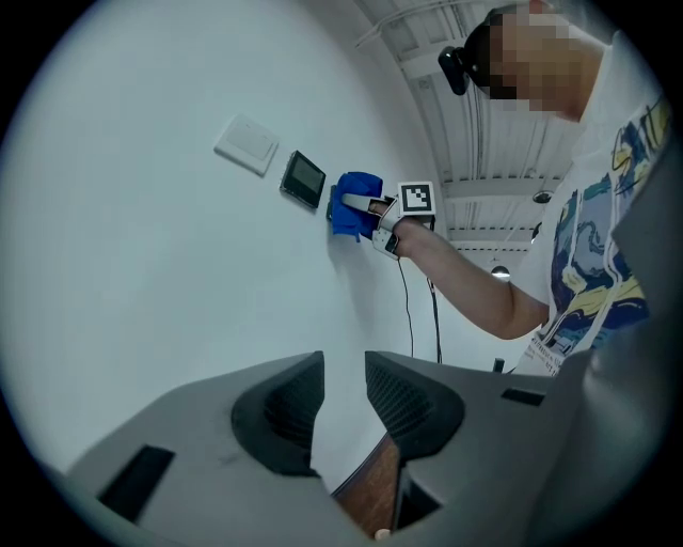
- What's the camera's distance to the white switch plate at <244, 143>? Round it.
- Somewhere near 18 cm.
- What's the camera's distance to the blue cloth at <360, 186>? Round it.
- Somewhere near 32 cm.
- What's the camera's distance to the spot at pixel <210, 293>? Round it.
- Somewhere near 18 cm.
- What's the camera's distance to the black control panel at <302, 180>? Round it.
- Somewhere near 27 cm.
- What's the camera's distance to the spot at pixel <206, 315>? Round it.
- Somewhere near 17 cm.
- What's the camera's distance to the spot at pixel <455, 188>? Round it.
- Somewhere near 233 cm.
